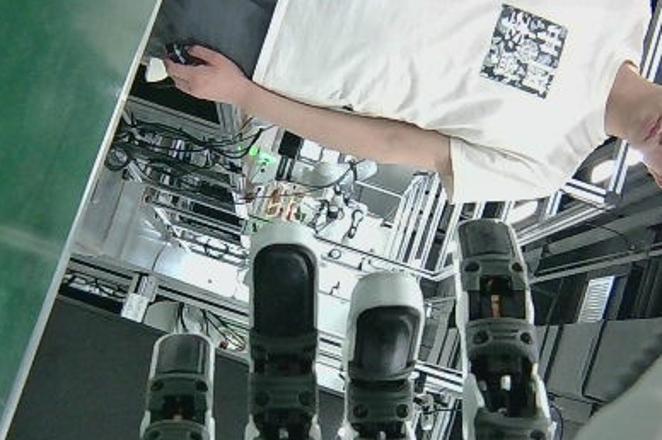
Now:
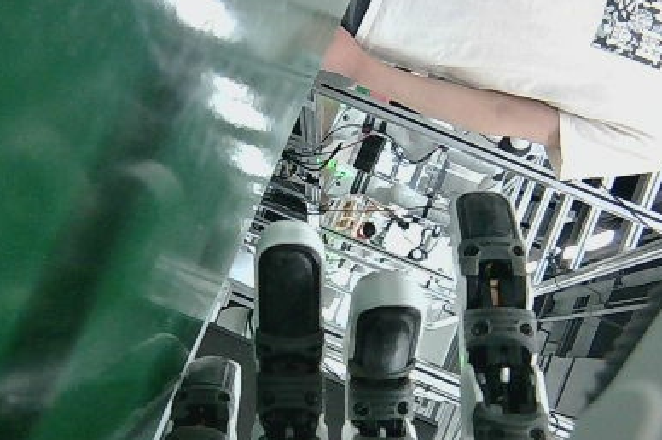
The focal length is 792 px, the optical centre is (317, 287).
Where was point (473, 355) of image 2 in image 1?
moved
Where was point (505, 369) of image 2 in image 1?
moved
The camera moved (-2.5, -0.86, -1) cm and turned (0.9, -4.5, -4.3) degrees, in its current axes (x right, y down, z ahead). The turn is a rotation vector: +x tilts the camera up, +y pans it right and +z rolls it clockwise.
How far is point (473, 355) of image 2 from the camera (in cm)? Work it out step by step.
Same point in image 1: it moved, so can't triangulate
Estimated depth ≈ 19.4 cm
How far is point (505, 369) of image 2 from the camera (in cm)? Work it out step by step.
Same point in image 1: it moved, so can't triangulate
Estimated depth ≈ 19.3 cm
